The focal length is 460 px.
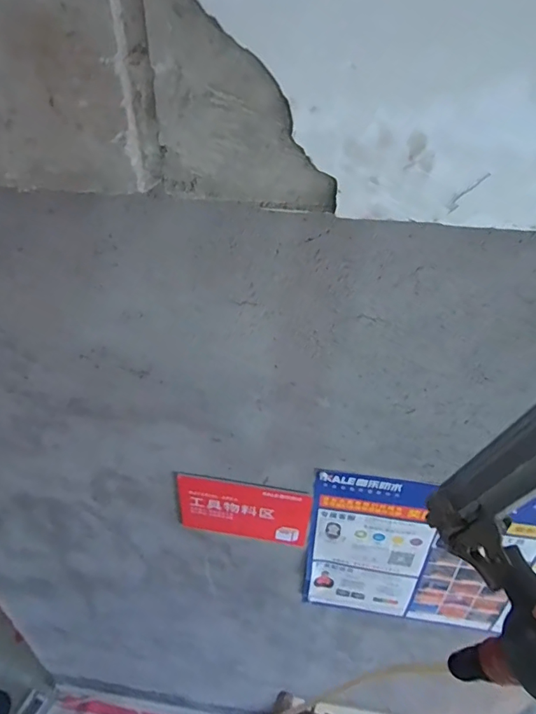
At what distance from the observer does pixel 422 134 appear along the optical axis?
43.6 cm

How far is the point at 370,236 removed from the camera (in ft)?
2.098

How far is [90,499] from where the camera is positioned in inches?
43.85

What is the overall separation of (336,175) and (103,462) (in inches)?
32.68

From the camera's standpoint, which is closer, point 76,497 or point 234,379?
point 234,379

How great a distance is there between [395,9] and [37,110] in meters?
0.361

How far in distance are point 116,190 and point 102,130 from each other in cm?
6.3

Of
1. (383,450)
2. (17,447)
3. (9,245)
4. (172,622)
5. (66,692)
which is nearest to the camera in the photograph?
(9,245)

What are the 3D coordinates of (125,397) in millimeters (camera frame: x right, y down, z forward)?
(-283, 80, 913)

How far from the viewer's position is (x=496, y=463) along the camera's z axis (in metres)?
0.302

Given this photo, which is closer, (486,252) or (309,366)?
(486,252)

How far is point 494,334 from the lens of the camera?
27.50 inches

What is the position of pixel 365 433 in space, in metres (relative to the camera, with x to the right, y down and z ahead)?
(0.181, 0.142, 0.858)

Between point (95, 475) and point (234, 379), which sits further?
point (95, 475)

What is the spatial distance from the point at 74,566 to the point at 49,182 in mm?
1187

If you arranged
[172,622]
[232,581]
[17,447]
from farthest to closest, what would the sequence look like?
[172,622], [232,581], [17,447]

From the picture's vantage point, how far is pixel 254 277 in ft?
2.332

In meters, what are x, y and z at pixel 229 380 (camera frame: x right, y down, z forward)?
(-0.071, 0.043, 0.842)

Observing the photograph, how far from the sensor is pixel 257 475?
97.8 centimetres

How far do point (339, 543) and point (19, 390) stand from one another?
78.5cm

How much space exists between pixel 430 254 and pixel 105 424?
713 mm

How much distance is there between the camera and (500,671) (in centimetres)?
30.0

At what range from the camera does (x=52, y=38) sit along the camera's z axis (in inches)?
17.38
